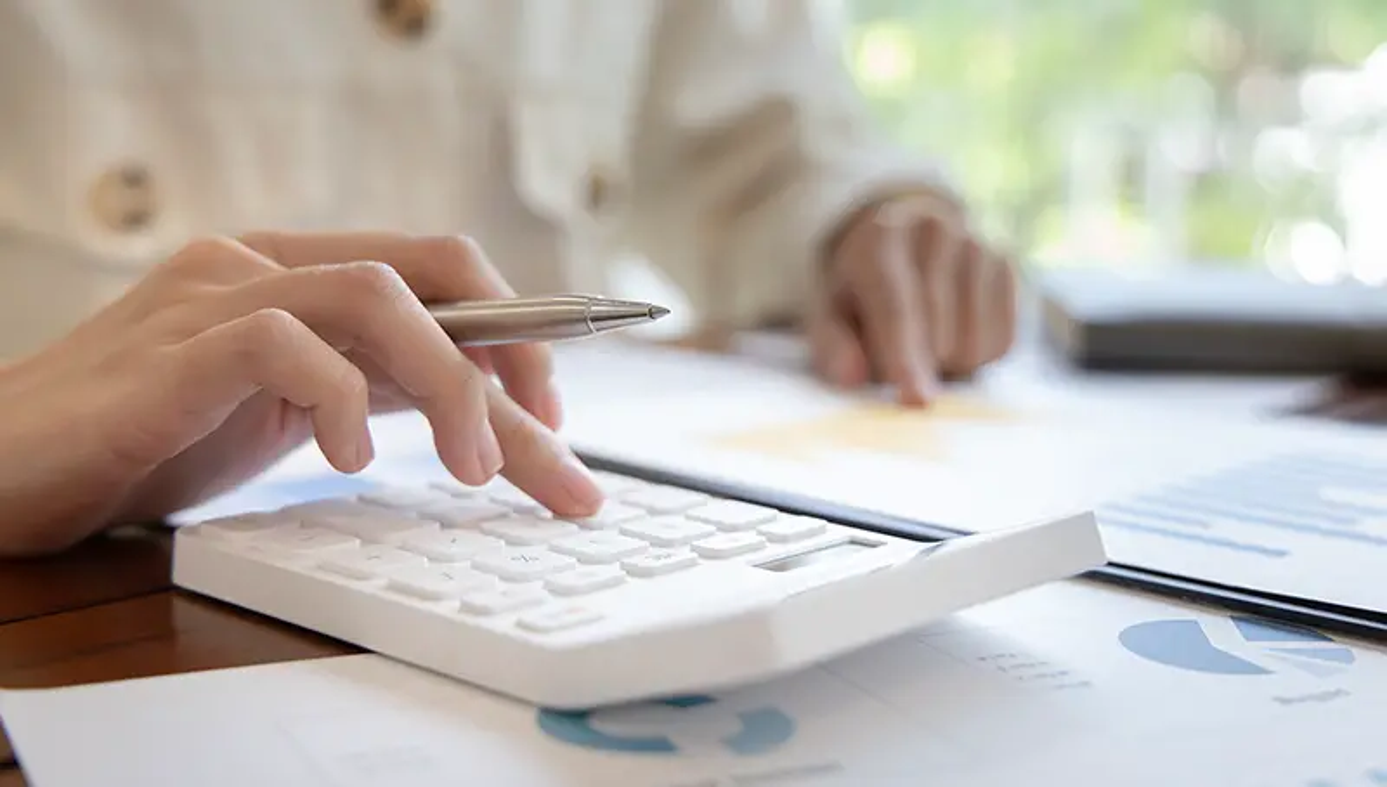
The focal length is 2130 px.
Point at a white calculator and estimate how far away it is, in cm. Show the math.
Position in the image: (604, 585)
Endpoints: (174, 578), (1096, 564)
Size in the image = √((1096 − 174)² + (578 − 564)²) = 922 px
Real size ≈ 18.3 cm
Depth = focal length × real size / size in the image = 2130 × 18.3 / 922 = 42.3 cm
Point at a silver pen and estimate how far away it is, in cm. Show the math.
Position in the image: (540, 318)
Endpoints: (439, 323), (668, 312)
Size in the image = √((668 − 439)² + (323 − 312)²) = 229 px
Real size ≈ 5.4 cm
Depth = focal length × real size / size in the image = 2130 × 5.4 / 229 = 50.2 cm
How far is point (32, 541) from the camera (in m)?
0.501
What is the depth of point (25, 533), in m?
0.497
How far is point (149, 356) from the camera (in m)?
0.480
